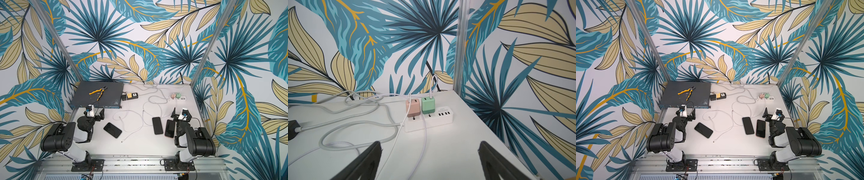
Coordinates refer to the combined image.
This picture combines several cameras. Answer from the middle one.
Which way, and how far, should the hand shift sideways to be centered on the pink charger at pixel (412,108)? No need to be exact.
It's 5 centimetres to the left.
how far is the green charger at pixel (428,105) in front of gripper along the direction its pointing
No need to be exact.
Roughly 20 centimetres.
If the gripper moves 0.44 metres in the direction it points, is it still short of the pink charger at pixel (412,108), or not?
No.
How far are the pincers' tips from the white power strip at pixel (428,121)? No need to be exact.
22 centimetres.
